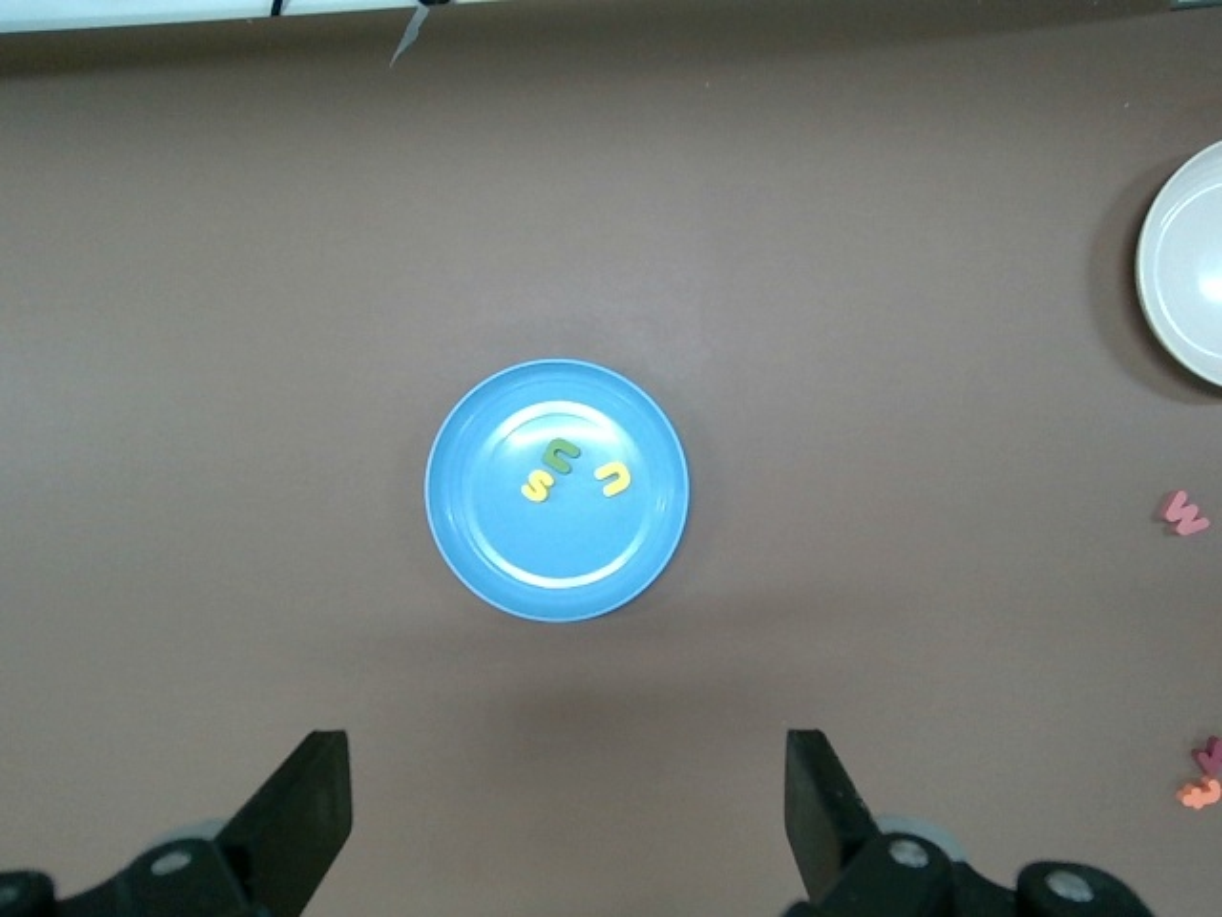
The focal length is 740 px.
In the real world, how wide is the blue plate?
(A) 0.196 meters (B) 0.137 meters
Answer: A
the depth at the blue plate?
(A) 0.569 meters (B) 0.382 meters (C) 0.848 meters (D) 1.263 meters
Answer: A
